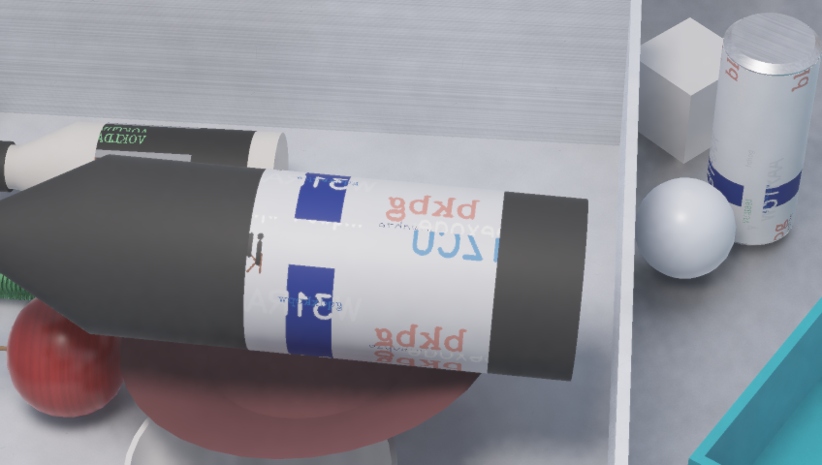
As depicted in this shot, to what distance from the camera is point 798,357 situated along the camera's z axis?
0.98 meters

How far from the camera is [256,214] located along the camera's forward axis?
891 mm

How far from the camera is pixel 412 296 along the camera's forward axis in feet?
2.89

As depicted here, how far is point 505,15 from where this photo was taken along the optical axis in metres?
1.11

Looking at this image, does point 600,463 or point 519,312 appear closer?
point 519,312

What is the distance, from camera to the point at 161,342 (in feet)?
3.25

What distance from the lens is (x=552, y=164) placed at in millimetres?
1162

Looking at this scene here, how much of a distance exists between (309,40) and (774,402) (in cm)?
35.7

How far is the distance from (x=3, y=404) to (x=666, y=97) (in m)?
0.43

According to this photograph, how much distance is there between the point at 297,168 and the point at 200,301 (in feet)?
0.93

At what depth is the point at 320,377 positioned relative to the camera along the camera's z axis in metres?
0.97

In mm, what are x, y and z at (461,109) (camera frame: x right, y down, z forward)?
(31, -74, 1166)

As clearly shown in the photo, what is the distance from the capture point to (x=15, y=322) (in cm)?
99.5

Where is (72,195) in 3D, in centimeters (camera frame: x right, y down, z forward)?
(-15.9, -1.8, 90.2)

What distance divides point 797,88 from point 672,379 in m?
0.17

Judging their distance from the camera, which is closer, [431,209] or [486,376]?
[431,209]

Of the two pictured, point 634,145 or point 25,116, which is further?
point 25,116

